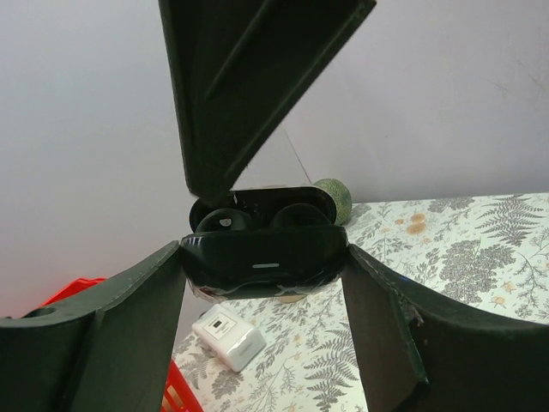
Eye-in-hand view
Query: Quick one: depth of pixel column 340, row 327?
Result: Around 55.3 centimeters
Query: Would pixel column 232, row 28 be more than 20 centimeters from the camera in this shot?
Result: No
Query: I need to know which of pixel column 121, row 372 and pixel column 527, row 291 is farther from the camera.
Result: Pixel column 527, row 291
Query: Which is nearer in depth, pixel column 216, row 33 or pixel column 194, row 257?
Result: Pixel column 216, row 33
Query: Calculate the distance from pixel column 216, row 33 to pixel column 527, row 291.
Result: Around 53.2 centimeters
